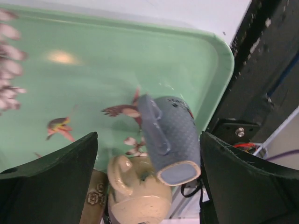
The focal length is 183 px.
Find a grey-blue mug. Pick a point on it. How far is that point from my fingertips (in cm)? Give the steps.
Where the fingertips would meet: pixel (149, 135), depth ≈ 14.9 cm
Grey-blue mug: pixel (170, 140), depth ≈ 18.1 cm
Forward = object depth - fingertip depth = 18.1 - 14.9 = 3.2 cm
Right of the fingertips ≈ 2.1 cm
Down from the fingertips ≈ 0.9 cm
Straight-line distance = √(forward² + right² + down²) = √(3.2² + 2.1² + 0.9²) = 3.9 cm
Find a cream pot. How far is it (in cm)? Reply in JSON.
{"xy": [140, 198], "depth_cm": 25.2}
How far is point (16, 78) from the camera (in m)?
0.194
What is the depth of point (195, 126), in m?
0.212
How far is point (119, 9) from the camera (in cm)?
16.1
